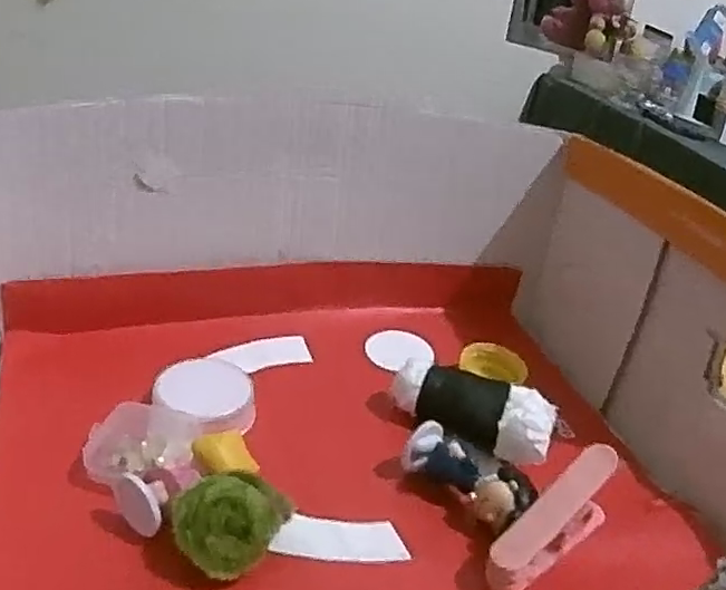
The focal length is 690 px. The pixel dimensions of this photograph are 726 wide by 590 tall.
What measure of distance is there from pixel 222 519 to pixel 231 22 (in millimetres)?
1171

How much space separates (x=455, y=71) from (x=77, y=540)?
132.3 cm

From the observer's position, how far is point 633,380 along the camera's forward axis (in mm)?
293

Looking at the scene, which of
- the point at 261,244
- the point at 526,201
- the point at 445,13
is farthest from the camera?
the point at 445,13

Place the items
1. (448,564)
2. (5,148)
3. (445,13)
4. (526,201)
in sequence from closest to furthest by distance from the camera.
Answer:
(448,564), (5,148), (526,201), (445,13)

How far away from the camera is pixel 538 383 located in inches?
12.41

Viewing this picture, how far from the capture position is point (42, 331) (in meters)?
0.287

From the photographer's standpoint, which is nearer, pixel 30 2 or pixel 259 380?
pixel 259 380

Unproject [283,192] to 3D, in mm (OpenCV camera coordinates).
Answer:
(-35, -48, 309)

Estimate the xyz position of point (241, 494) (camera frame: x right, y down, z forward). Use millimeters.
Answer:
(-34, 55, 181)

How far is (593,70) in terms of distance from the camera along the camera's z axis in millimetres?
1336

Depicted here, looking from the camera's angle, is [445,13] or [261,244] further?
[445,13]

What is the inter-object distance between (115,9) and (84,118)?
3.287 ft

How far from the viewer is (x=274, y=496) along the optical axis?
198mm

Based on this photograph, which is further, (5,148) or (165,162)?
(165,162)

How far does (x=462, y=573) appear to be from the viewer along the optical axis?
0.202m

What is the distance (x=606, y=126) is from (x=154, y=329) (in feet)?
3.664

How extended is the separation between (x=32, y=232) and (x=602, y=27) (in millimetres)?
1341

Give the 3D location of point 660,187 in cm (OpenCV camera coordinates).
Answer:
(12.7, -5.3, 27.6)

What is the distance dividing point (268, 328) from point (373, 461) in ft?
0.317

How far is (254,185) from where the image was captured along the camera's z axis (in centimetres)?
30.3

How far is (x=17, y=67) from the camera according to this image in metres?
1.082

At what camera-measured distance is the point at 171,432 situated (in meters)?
0.222
